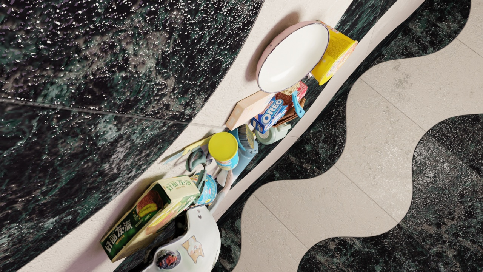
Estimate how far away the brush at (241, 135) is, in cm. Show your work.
Edge pixels: (238, 126), (253, 149)
Physical size across the view ≈ 7.6 cm
Size in the image = √((253 - 238)² + (149 - 126)²) = 27 px
Focal length ≈ 350 px
Depth = focal length × physical size / size in the image = 350 × 7.6 / 27 = 98.5 cm
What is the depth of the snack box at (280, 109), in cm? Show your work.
Edge pixels: (254, 127), (304, 84)
Physical size across the view ≈ 21.1 cm
Size in the image = √((304 - 254)² + (127 - 84)²) = 66 px
Depth = focal length × physical size / size in the image = 350 × 21.1 / 66 = 111.9 cm
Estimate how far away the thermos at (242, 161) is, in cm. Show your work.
Edge pixels: (255, 140), (220, 185)
Physical size across the view ≈ 20.3 cm
Size in the image = √((255 - 220)² + (185 - 140)²) = 57 px
Depth = focal length × physical size / size in the image = 350 × 20.3 / 57 = 124.6 cm
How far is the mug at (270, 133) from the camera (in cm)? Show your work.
Edge pixels: (255, 136), (291, 126)
Physical size across the view ≈ 12.8 cm
Size in the image = √((291 - 255)² + (136 - 126)²) = 37 px
Depth = focal length × physical size / size in the image = 350 × 12.8 / 37 = 121.1 cm
